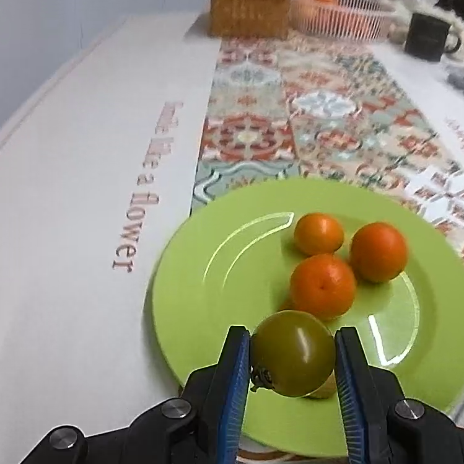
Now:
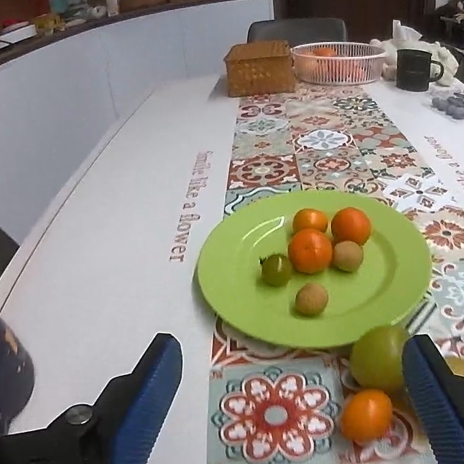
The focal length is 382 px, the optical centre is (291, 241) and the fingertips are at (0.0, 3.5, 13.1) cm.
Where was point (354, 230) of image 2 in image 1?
[385, 256]
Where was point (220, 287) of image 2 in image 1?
[184, 330]
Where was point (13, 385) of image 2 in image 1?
out of view
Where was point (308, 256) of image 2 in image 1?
[325, 300]
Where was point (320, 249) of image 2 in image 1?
[340, 288]
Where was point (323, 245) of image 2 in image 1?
[343, 278]
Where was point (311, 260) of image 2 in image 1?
[328, 306]
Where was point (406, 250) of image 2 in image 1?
[447, 290]
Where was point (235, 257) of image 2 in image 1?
[207, 278]
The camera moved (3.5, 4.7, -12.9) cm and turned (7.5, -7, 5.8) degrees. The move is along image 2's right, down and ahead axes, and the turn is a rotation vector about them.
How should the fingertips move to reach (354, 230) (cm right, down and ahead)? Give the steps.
In image 1: (385, 256)
Lens distortion: small
With the camera's turn undone = (385, 256) rotated by (-7.5, 7, -5.8) degrees = (442, 296)
Parallax in x = 442 − 354 = 88 px
Pixels from centre = 442 − 291 = 151 px
Depth = (focal length × move right − pixels from centre × move ahead) / parallax = (382 × 3.5 − 151 × (-12.9)) / 88 = (1337 − (-1947.9)) / 88 = 3284.9 / 88 = 37.3 cm
Right of the camera = (x − centre x) × depth / focal length = (354 − 291) × 37.3 / 382 = 6.2 cm
Down from the camera = (y − centre y) × depth / focal length = (230 − 241) × 37.3 / 382 = -1.1 cm
Offset = (right, down, depth) − fingertips = (6.2, -1.1, 37.3) − (0.0, 3.5, 13.1) = (6.2, -4.6, 24.2) cm
Is that point where the fingertips would close? no
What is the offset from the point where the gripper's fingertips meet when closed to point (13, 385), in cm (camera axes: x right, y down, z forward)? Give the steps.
In image 1: out of view, so can't triangulate
Depth ≈ 23.9 cm
Right of the camera ≈ -23.2 cm
Down from the camera ≈ 11.9 cm
Offset = (right, down, depth) − fingertips = (-23.2, 11.9, 23.9) − (0.0, 3.5, 13.1) = (-23.2, 8.4, 10.8) cm
Is that point where the fingertips would close? no
